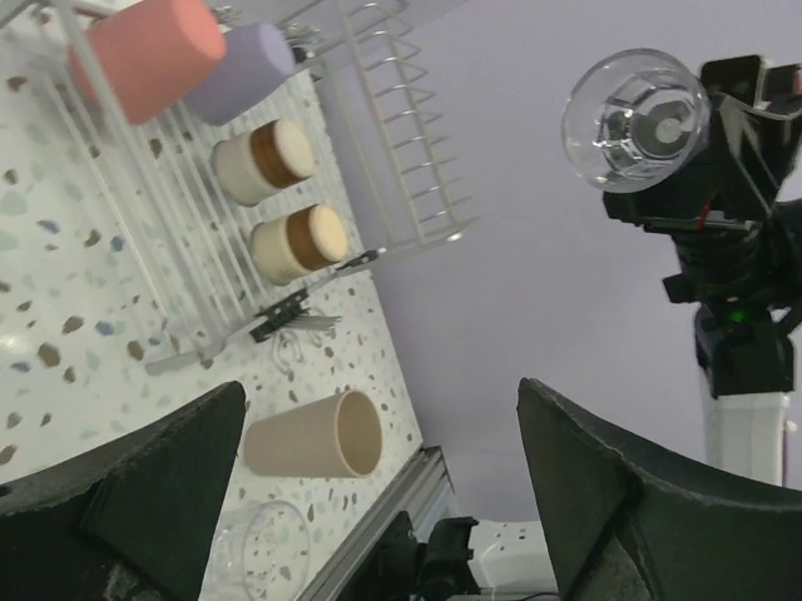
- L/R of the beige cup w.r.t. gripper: left
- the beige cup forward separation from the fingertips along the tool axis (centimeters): 13.8
